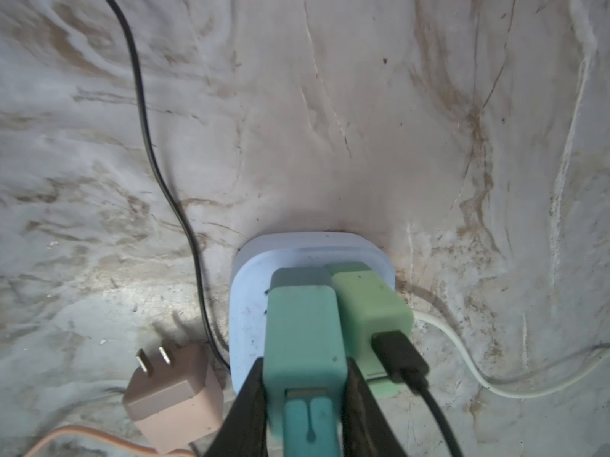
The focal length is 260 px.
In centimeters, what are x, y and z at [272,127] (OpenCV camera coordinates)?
(-1.8, -5.3, 14.2)

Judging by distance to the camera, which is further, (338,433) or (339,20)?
(339,20)

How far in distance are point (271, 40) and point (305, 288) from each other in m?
0.117

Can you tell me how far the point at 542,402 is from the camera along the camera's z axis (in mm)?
280

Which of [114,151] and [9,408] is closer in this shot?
[114,151]

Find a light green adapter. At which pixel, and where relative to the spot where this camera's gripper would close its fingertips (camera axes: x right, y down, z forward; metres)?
(371, 309), offset (0.025, -0.021, 0.005)

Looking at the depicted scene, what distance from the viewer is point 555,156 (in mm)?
195

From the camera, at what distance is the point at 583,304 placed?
0.823 feet

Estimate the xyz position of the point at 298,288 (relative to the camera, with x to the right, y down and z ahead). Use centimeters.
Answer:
(-0.3, 2.2, 10.1)

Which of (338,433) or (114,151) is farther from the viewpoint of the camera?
(114,151)

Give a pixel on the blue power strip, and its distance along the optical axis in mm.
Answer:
(250, 316), 134 mm

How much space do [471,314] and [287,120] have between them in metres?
0.209

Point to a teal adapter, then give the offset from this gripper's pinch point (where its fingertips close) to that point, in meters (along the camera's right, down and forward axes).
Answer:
(303, 328), offset (-0.001, -0.018, -0.008)

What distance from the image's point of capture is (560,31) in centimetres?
16.9

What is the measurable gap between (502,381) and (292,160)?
0.943 ft

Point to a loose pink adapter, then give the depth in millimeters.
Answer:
(174, 396), 140 millimeters

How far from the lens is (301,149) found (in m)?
0.149

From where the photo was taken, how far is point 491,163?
18.3 centimetres

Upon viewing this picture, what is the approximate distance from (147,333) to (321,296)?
12.1 centimetres

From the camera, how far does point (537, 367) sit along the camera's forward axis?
26.0 cm

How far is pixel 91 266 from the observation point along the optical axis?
0.138 metres
